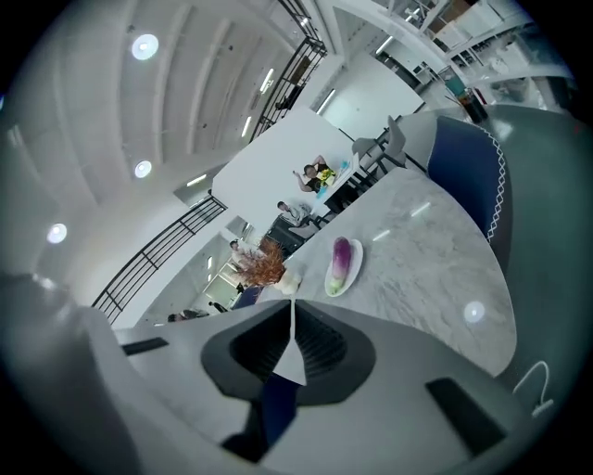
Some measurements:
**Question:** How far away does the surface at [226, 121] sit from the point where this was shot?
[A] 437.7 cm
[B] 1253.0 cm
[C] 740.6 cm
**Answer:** A

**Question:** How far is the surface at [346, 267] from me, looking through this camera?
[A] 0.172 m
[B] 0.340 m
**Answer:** B

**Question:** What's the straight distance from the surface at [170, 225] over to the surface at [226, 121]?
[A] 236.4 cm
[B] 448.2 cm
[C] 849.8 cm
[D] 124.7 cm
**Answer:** B

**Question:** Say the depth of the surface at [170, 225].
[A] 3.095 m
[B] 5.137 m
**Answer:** A

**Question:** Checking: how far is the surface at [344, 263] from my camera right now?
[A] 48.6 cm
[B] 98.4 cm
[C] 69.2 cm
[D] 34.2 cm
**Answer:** D

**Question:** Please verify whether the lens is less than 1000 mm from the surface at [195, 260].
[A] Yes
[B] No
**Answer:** B

